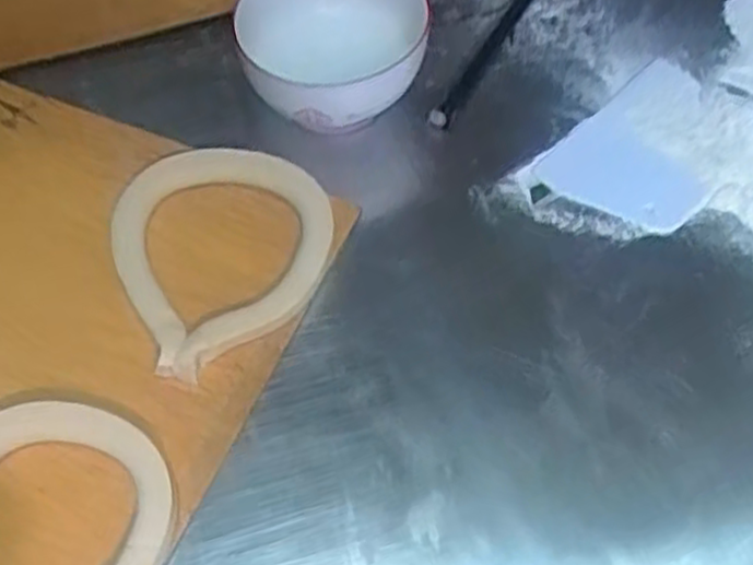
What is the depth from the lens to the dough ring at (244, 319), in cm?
55.2
